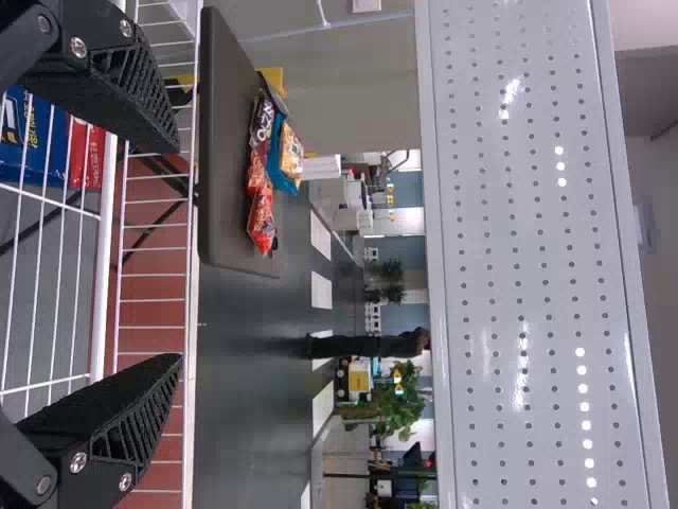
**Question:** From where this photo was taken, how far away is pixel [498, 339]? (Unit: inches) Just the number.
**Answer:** 14.8

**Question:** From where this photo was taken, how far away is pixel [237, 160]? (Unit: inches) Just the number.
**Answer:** 52.8

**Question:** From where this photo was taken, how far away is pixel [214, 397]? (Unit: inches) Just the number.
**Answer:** 112.2

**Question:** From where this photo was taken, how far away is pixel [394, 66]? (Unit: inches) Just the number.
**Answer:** 66.1

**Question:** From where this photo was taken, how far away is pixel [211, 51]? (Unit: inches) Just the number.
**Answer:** 47.7

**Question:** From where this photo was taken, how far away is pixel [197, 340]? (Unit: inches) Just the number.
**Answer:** 103.7

